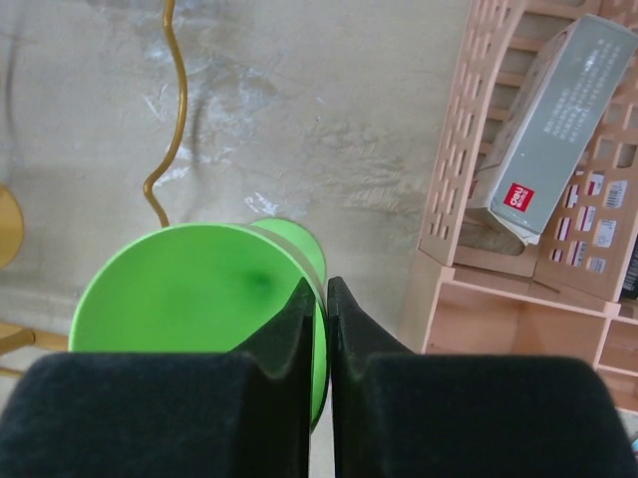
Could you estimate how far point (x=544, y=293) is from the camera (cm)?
21.8
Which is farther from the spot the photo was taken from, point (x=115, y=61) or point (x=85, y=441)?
point (x=115, y=61)
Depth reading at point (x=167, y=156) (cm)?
27.9
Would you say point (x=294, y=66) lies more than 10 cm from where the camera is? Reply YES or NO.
YES.
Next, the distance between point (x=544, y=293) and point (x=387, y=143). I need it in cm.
13.7
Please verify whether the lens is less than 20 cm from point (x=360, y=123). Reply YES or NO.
NO.
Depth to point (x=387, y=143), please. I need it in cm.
27.2
